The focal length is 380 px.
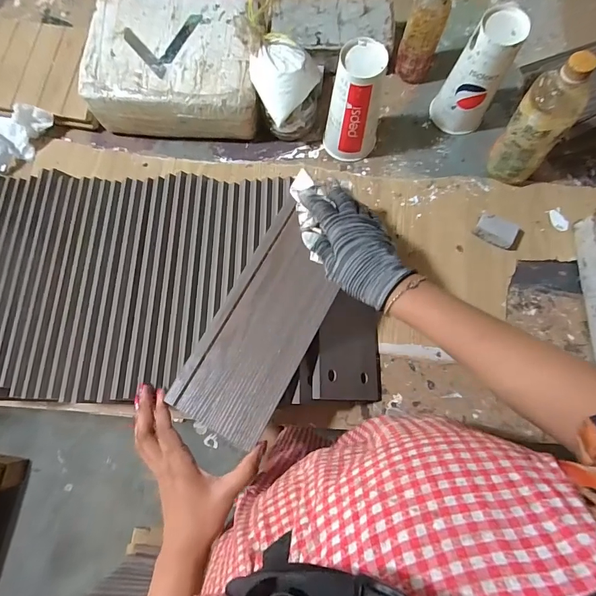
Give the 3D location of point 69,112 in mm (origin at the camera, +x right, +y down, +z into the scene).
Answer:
(-388, -314, 638)

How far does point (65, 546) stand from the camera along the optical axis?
1.410 m

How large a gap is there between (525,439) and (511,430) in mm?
19

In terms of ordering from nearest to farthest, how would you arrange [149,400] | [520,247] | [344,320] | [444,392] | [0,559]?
[149,400]
[344,320]
[444,392]
[520,247]
[0,559]

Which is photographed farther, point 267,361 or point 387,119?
point 387,119

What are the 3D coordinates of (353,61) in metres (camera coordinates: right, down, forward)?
(0.073, -0.308, 0.491)

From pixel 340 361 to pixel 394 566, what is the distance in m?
0.305

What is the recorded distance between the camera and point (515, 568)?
0.162 m

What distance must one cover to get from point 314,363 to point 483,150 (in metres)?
0.482

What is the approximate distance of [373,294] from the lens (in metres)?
0.400

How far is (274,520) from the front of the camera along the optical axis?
0.282 meters

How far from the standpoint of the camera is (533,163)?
569 mm

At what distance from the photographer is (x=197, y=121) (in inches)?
23.72

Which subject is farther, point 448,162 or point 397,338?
point 448,162

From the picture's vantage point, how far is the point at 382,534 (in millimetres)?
192

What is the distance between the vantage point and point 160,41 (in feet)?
1.913

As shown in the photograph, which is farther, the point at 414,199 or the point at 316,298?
the point at 414,199

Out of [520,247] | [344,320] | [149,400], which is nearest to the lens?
[149,400]

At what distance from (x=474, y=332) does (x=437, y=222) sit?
0.968 ft

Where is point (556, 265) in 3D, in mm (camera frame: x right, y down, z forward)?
(410, -51, 596)

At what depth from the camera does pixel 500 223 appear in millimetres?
586

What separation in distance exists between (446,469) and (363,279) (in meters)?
0.227

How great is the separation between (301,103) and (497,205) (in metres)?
0.359
